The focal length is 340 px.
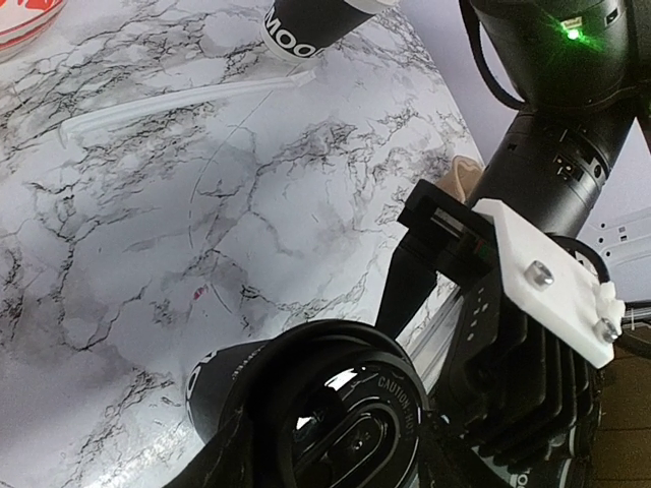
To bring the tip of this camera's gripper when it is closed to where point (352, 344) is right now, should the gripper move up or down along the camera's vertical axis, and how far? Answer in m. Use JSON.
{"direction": "up", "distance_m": 0.022}

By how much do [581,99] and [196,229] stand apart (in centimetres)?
21.6

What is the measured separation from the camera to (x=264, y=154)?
0.255 m

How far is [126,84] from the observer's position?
18.9cm

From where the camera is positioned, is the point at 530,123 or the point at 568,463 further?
the point at 568,463

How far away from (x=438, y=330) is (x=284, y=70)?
30.9 cm

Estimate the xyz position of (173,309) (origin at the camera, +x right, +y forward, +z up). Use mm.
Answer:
(-95, 190, -35)

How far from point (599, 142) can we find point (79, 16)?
334 mm

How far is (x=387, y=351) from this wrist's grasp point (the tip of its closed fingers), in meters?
0.037

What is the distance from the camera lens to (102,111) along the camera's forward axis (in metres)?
0.175

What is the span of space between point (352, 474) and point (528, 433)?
7.1cm

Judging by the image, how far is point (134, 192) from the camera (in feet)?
0.610

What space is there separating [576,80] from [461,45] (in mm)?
546

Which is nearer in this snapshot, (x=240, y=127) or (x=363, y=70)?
(x=240, y=127)

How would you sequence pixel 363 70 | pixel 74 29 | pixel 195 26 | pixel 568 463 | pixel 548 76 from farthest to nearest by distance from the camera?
pixel 568 463
pixel 363 70
pixel 195 26
pixel 74 29
pixel 548 76

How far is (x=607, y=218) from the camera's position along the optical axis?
488 millimetres

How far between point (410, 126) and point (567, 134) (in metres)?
0.305

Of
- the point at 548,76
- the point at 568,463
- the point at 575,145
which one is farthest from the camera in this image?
the point at 568,463

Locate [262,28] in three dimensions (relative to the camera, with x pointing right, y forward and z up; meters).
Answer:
(-0.065, 0.271, 0.207)

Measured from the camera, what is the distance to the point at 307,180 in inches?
10.92

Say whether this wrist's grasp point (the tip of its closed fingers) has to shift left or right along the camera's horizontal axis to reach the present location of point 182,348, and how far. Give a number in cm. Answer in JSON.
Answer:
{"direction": "left", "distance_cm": 9.1}

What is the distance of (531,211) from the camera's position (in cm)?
12.4

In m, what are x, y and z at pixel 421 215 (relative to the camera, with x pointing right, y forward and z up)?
(0.036, 0.135, 0.015)

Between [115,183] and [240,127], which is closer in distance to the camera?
[115,183]

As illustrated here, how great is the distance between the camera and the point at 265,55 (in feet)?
0.904

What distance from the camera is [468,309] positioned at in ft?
0.275

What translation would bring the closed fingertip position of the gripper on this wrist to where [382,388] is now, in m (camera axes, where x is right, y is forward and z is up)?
(0.016, 0.018, 0.006)
